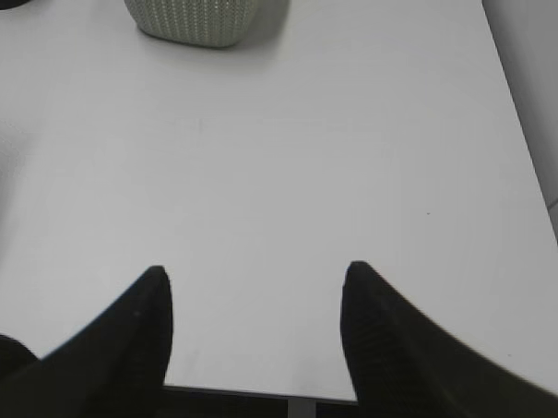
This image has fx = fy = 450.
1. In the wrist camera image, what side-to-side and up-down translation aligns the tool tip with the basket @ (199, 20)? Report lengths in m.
left by 0.052 / up by 0.053
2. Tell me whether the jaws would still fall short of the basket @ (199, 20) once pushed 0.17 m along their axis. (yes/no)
Yes.
